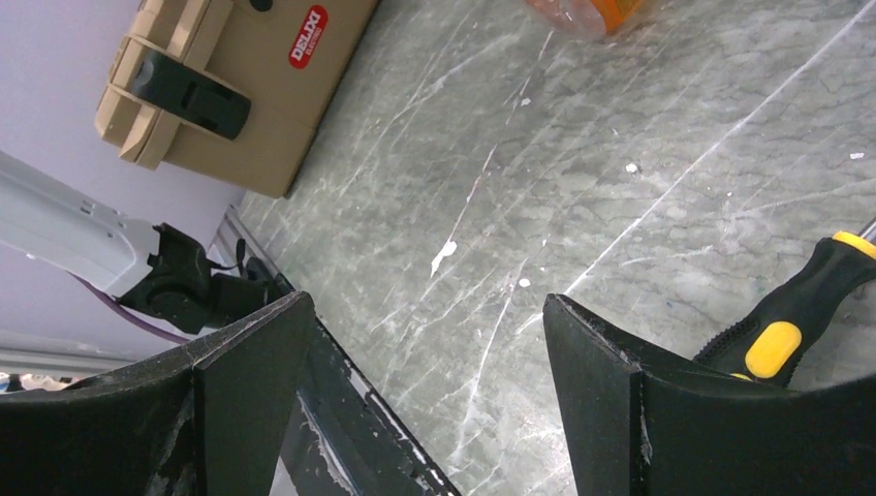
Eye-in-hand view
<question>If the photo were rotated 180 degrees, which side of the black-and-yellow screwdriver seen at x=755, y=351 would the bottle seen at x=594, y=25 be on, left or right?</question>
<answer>right</answer>
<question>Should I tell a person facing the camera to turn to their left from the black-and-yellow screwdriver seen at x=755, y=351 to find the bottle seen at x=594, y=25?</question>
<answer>no</answer>
